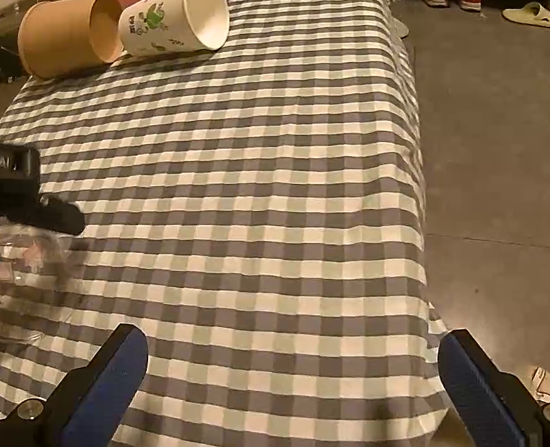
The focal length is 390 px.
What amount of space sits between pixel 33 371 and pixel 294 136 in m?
0.215

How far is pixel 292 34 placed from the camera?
304mm

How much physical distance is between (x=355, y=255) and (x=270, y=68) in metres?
0.169

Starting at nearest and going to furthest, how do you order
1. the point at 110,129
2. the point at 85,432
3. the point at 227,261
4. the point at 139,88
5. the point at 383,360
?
1. the point at 85,432
2. the point at 383,360
3. the point at 227,261
4. the point at 110,129
5. the point at 139,88

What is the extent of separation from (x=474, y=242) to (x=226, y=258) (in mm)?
671

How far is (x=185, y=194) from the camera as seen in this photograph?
0.228 metres

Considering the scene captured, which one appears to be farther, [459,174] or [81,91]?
[459,174]

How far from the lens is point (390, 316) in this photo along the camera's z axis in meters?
0.166

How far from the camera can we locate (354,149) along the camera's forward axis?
221 mm

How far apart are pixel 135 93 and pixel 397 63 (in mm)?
218

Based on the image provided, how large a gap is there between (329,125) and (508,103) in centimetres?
93.8

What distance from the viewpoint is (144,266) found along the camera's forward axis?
206 millimetres

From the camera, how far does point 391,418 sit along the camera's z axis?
0.142 metres

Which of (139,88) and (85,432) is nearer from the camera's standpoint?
(85,432)

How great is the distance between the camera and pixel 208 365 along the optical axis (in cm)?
17.1

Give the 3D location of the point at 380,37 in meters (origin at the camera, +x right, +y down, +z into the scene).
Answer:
(0.084, -0.151, 0.281)

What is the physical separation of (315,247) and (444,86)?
3.197ft

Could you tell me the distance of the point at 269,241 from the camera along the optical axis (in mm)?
200

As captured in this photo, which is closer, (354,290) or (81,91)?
(354,290)

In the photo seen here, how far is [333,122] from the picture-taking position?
0.775ft

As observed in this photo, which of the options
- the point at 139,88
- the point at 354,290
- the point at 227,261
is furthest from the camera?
the point at 139,88

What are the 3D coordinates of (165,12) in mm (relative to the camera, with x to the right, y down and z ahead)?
(-89, -167, 267)

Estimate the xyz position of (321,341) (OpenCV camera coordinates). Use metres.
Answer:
(0.020, 0.053, 0.167)
